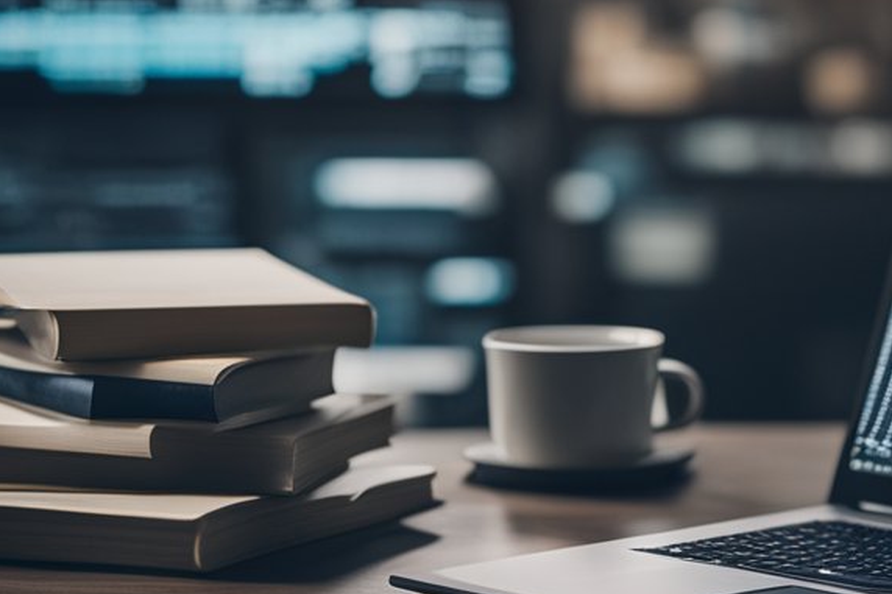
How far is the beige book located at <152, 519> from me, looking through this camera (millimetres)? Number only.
1081

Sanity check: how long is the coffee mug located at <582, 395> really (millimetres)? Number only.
97

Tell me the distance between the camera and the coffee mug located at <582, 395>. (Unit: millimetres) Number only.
1273

